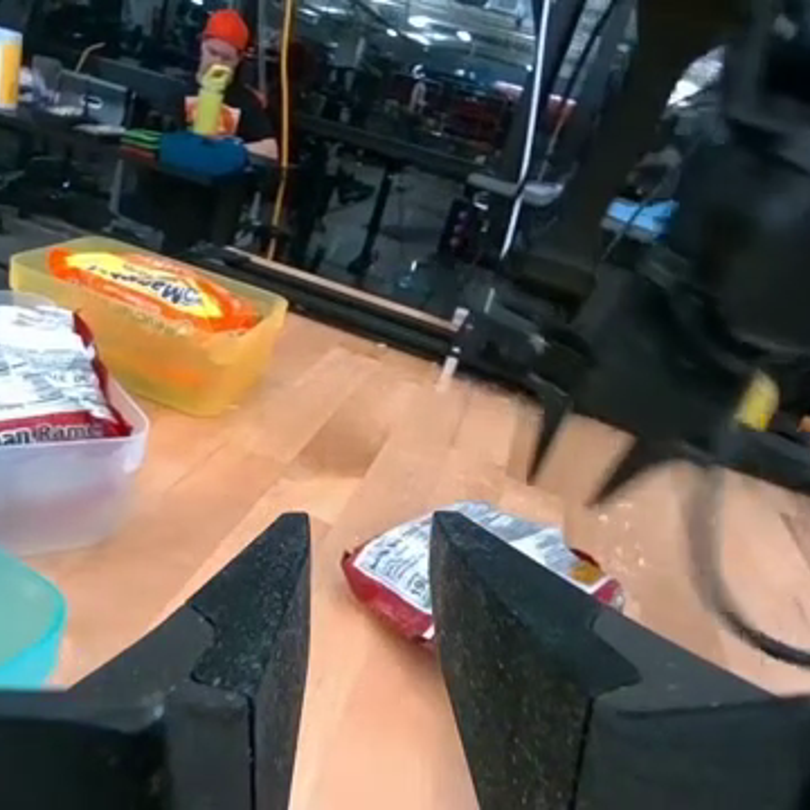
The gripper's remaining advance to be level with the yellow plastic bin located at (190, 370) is 38 cm.
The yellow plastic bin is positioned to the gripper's left.
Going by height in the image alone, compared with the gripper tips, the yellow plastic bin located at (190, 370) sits higher.
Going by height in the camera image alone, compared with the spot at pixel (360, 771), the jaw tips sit higher.
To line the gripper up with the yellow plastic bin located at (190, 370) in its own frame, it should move 9 cm left and 9 cm down.
